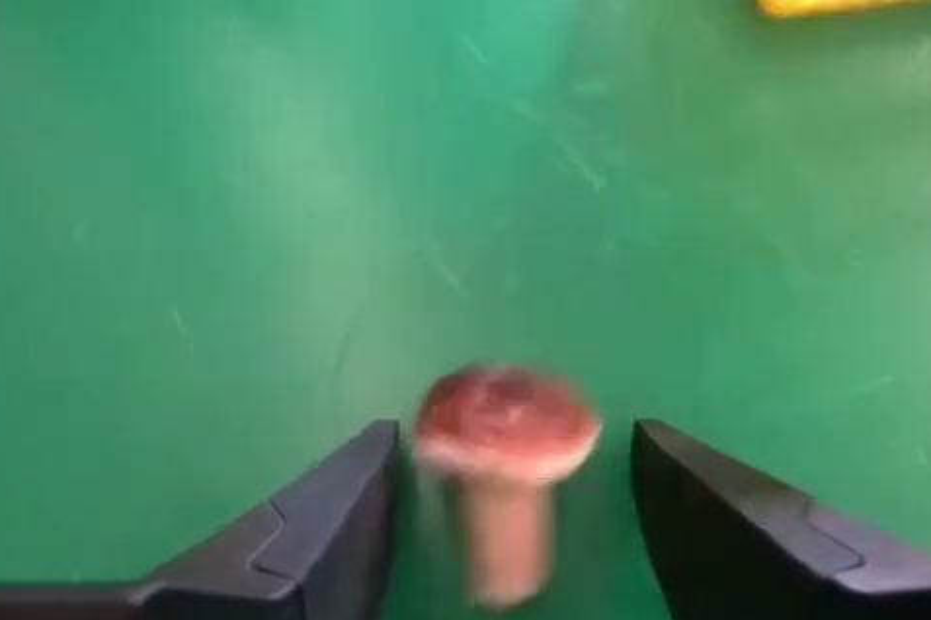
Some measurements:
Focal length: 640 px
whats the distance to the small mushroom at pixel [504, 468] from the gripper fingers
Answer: Around 10 mm
